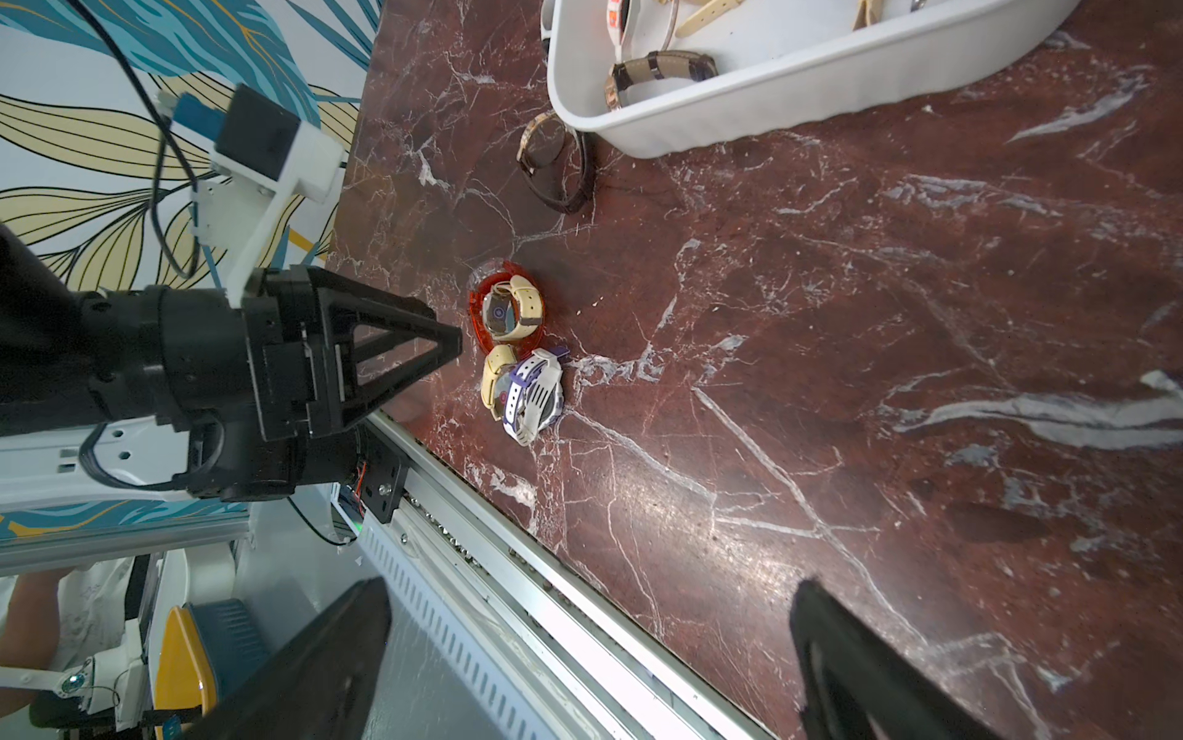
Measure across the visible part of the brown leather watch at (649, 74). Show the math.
Actual size ≈ 6.2 cm
Edge pixels: (605, 90), (709, 55)
Size in pixels = sqrt((709 - 605)^2 + (90 - 55)^2) = 110 px
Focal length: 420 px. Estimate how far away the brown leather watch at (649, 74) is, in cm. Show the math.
Depth = focal length * actual size / size in pixels = 420 * 6.2 / 110 = 23.7 cm
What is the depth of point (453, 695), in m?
0.348
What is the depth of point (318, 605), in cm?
50.6
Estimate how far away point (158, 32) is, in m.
0.489
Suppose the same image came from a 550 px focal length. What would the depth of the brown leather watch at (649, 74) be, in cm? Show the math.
Depth = focal length * actual size / size in pixels = 550 * 6.2 / 110 = 31.0 cm
